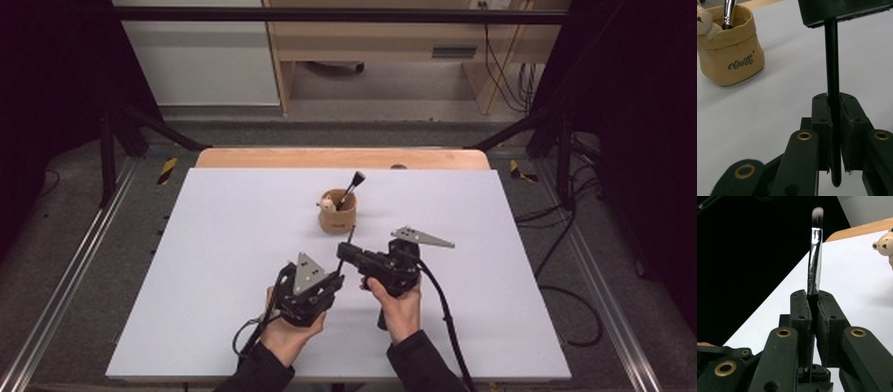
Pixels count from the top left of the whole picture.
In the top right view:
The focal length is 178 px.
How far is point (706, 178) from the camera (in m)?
0.168
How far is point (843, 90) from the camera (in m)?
0.244
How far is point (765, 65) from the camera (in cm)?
27.4
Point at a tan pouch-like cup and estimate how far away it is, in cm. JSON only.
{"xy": [729, 49], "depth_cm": 20.7}
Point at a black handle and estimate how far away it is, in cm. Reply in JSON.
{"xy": [831, 61], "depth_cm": 8.3}
